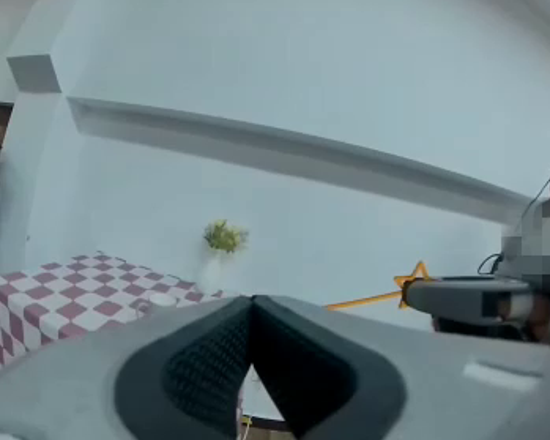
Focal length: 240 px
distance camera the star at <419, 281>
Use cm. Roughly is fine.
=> 19 cm
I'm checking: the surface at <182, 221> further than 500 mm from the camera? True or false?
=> true
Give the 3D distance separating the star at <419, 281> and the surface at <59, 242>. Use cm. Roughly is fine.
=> 153 cm
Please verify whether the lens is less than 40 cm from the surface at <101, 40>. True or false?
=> false
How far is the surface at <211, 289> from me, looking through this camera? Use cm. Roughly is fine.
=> 97 cm
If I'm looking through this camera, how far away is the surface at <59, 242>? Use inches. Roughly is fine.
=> 40 in
